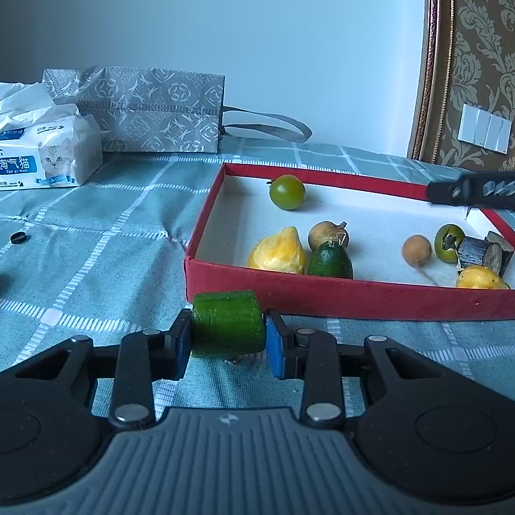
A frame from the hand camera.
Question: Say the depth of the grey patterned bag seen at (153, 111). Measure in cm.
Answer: 45.0 cm

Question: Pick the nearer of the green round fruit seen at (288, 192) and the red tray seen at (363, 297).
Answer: The red tray

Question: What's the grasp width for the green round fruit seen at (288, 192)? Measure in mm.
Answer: 36 mm

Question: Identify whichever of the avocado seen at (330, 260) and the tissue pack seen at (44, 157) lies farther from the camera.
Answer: The tissue pack

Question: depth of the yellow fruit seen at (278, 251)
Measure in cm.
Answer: 21.2 cm

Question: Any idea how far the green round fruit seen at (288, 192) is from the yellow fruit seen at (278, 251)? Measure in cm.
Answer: 11.3 cm

